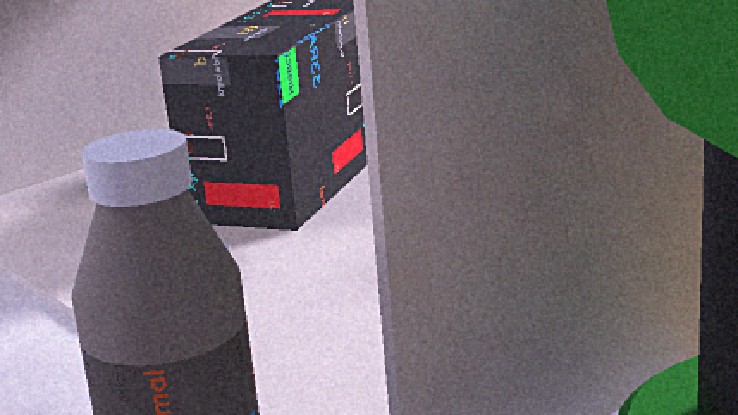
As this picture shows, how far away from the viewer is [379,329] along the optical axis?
0.498 metres

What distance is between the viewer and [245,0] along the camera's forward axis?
2.648 ft

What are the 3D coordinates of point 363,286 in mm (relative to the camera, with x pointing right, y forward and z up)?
(-3, 541, -38)

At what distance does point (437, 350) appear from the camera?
0.360 m

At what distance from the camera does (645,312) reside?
1.418 feet

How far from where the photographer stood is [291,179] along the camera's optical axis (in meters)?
0.603

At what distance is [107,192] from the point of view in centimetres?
30.9

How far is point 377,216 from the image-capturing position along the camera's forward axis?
1.094 feet

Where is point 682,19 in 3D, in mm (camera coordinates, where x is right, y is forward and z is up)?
(75, 281, 45)

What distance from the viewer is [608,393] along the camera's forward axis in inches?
16.85

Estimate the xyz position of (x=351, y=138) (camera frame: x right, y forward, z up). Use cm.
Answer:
(-1.1, 67.9, 4.1)

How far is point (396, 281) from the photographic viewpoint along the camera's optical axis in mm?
341
